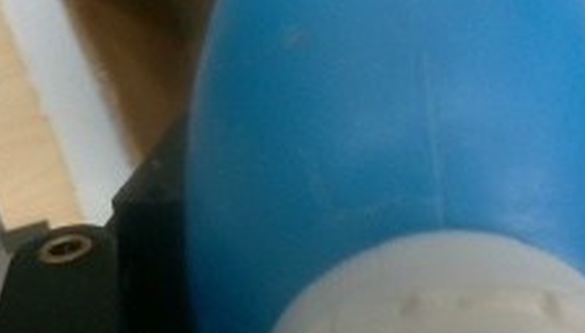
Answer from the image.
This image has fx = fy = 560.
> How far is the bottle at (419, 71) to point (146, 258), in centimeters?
4.6 centimeters.
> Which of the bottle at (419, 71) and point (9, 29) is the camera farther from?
Point (9, 29).
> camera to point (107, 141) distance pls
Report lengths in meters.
0.453 meters.
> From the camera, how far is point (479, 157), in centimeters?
6.6 centimeters.
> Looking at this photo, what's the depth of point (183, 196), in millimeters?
82 millimeters.
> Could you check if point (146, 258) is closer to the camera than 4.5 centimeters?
No.
